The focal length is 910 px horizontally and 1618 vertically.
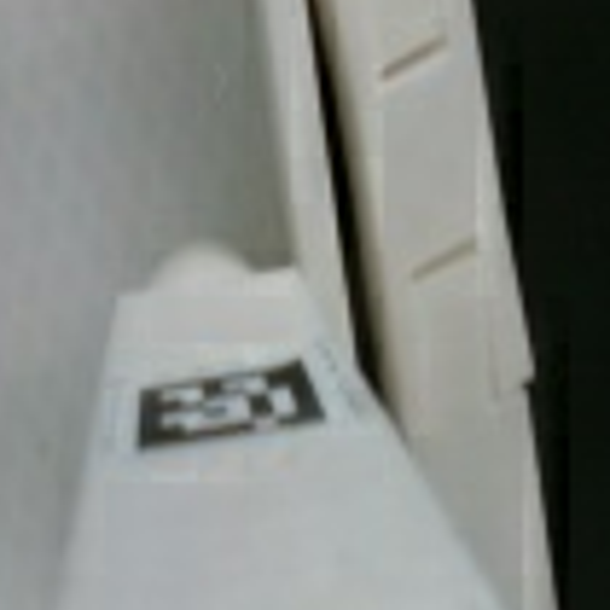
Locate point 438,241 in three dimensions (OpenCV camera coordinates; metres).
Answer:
(0.021, -0.006, 0.149)

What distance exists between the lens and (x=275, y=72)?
0.142 metres

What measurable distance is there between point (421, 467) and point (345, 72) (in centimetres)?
3.8

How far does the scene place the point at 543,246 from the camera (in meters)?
0.182

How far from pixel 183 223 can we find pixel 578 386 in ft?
0.258

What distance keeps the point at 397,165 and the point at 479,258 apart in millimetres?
16

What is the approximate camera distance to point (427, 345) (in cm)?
15.1

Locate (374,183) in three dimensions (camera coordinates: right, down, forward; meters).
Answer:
(0.011, -0.011, 0.148)

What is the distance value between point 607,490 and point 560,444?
0.011m

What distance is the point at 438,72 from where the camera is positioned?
0.482 feet

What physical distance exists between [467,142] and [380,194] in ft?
0.047

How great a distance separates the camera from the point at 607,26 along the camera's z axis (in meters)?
0.180

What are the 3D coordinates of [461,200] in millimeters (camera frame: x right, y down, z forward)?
(25, -9, 149)

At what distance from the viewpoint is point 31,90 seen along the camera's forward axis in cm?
16.6

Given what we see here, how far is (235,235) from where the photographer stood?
0.172 meters

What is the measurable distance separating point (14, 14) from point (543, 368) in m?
0.108

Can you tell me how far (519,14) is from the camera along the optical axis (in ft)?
0.581

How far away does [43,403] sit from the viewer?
0.563ft
